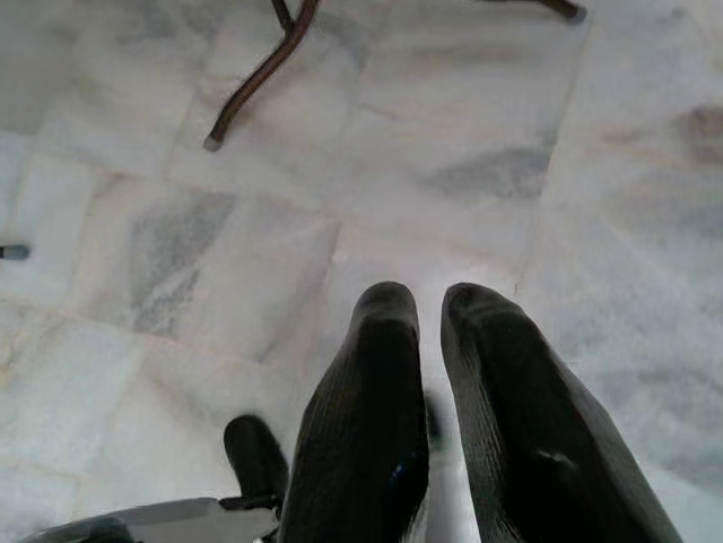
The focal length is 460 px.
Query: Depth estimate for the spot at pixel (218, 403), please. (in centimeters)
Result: It's roughly 68 centimeters from the lens.
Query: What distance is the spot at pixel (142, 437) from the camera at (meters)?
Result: It's about 0.69 meters away.
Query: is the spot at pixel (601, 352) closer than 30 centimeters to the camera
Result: no
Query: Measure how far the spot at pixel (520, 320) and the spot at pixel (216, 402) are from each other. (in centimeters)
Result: approx 68 centimeters
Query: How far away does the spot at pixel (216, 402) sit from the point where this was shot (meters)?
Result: 0.68 meters, roughly.
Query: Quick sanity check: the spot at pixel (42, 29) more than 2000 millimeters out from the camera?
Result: no
